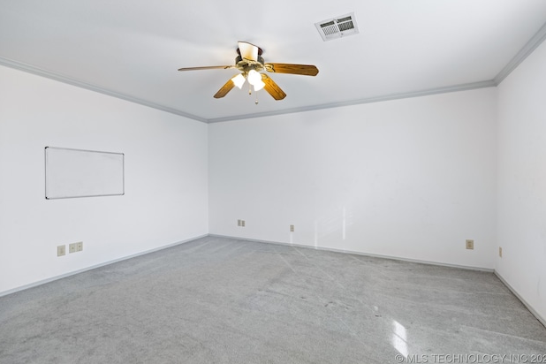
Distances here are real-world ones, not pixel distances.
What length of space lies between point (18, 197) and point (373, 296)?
3.86 metres

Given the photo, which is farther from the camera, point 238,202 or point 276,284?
point 238,202

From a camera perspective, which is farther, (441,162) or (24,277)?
(441,162)

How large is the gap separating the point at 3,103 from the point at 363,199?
4.52 m

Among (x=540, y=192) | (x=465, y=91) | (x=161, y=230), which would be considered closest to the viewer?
(x=540, y=192)

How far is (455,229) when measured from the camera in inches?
132

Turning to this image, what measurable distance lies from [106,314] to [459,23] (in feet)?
12.5

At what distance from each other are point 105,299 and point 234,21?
283 centimetres

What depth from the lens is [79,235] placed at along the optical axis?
10.4 feet

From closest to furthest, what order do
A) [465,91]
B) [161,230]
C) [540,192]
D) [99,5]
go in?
[99,5] → [540,192] → [465,91] → [161,230]

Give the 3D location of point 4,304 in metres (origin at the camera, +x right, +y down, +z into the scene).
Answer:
(-2.54, 1.16, 2.37)

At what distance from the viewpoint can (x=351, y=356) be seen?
1.69m

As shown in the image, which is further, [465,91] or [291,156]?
[291,156]

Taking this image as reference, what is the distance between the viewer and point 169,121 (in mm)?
4377

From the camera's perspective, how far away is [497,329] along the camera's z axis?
1.97 meters

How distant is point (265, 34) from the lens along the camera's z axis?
82.0 inches

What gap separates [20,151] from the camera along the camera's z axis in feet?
8.74

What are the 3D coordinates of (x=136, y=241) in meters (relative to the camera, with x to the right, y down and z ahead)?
(-2.11, 0.92, 3.86)

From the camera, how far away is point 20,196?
267cm

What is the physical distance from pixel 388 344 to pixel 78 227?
11.9 feet

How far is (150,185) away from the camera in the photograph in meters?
4.09

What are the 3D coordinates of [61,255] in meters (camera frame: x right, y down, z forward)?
(-2.53, 0.88, 2.99)

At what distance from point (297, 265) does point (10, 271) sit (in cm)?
319
